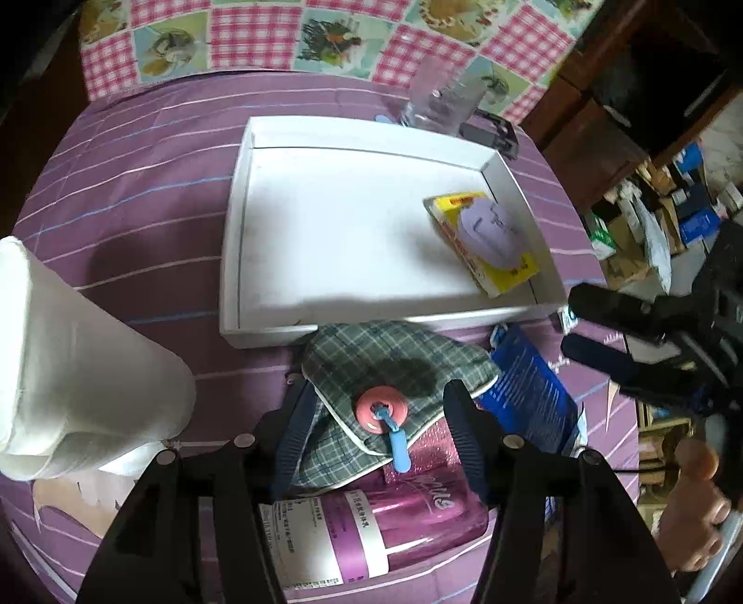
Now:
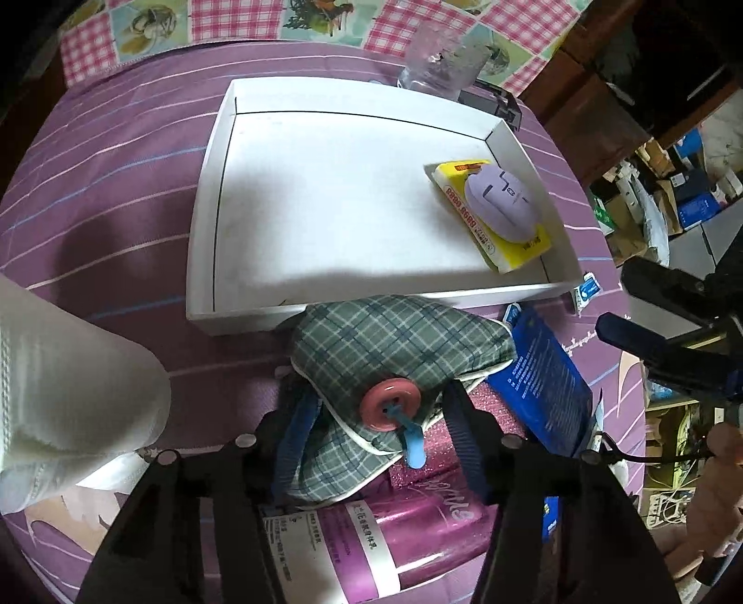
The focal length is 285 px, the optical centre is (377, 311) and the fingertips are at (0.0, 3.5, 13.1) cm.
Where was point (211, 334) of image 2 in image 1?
[237, 347]
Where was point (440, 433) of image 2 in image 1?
[430, 436]
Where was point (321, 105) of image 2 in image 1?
[332, 142]
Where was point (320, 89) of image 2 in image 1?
[331, 129]
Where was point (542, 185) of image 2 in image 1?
[531, 215]
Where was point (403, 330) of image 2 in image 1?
[396, 350]
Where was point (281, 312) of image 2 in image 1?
[296, 330]
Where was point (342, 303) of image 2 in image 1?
[348, 325]
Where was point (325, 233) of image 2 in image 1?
[333, 261]
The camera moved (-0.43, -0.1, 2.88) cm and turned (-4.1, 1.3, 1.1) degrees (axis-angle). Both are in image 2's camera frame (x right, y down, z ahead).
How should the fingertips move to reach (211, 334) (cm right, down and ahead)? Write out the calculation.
Same point in image 1: (237, 347)
Lens distortion: too large to triangulate
Depth by eye: about 13.6 cm
Right of the camera: about -9.1 cm
Down from the camera: about 1.2 cm
Offset = (right, down, depth) - fingertips = (-9.1, 1.2, 13.6) - (0.0, 3.5, 13.1) = (-9.1, -2.3, 0.5) cm
Would the fingertips close on that exact spot? no
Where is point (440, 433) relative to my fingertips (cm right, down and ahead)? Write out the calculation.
Same point in image 1: (430, 436)
Lens distortion: small
With the camera's turn undone = (430, 436) rotated by (4.1, -1.3, -1.1) degrees = (424, 411)
Disparity in y = 411 - 433 = -22 px
Pixels from centre = 411 - 311 = 100 px
Depth = (focal length * move down - pixels from centre * move ahead) / disparity = (285 * (-0.1) - 100 * 2.88) / (-22) = (-28.5 - 288) / (-22) = -316.5 / (-22) = 14.4 cm
Right of the camera: about 3.5 cm
Down from the camera: about 6.7 cm
Offset = (right, down, depth) - fingertips = (3.5, 6.7, 14.4) - (0.0, 3.5, 13.1) = (3.5, 3.2, 1.3) cm
Would the fingertips close on that exact spot? no
